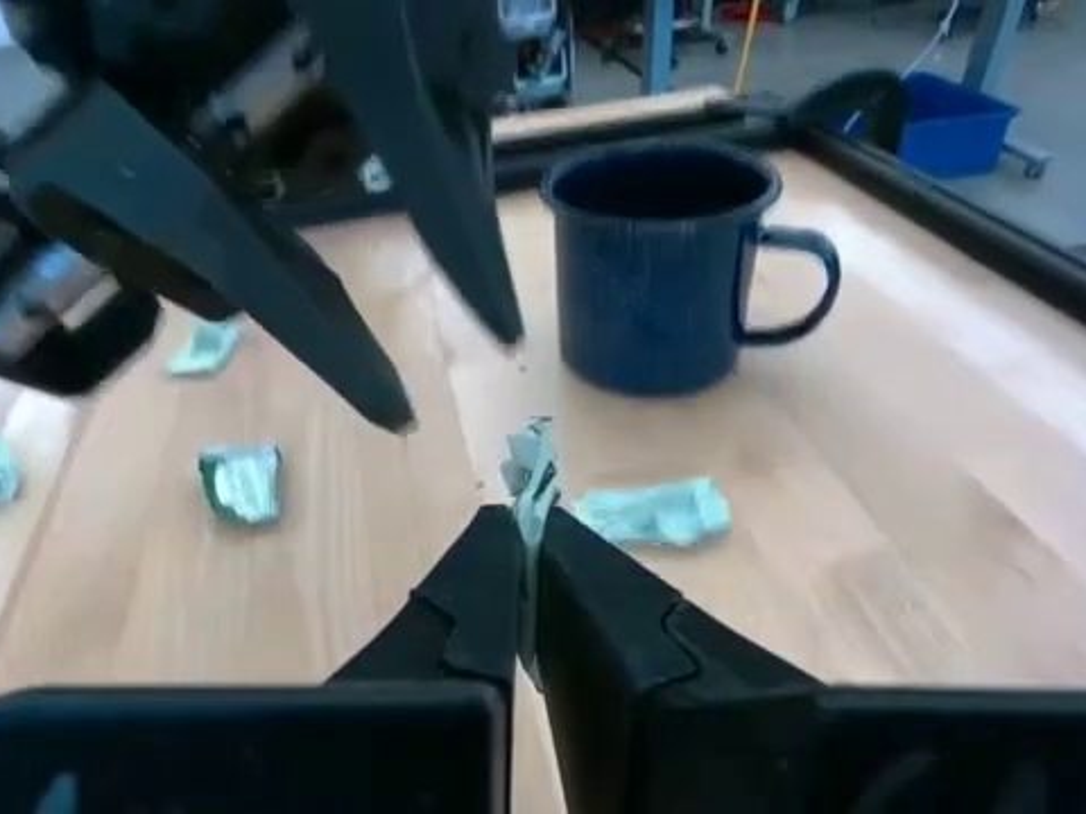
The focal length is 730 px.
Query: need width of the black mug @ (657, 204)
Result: 11.5 centimeters
